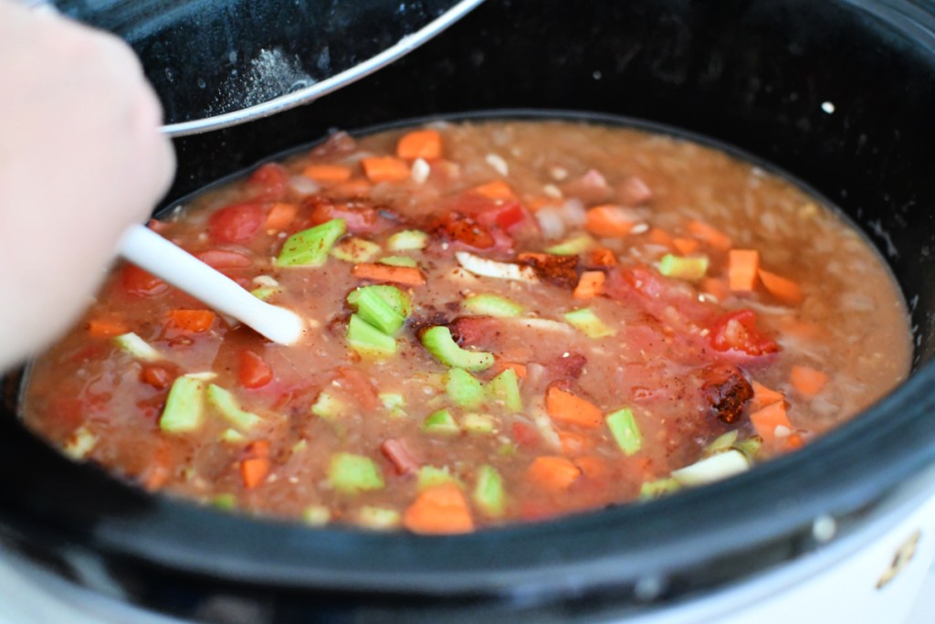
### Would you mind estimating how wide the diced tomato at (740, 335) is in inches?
Roughly 0.6 inches.

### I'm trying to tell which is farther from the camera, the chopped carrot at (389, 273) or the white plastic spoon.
Farther: the chopped carrot

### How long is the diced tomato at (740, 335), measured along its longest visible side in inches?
My estimate is 0.9 inches.

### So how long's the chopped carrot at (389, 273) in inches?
I'd guess 0.9 inches.

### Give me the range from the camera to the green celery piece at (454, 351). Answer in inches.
18.7 inches or so.

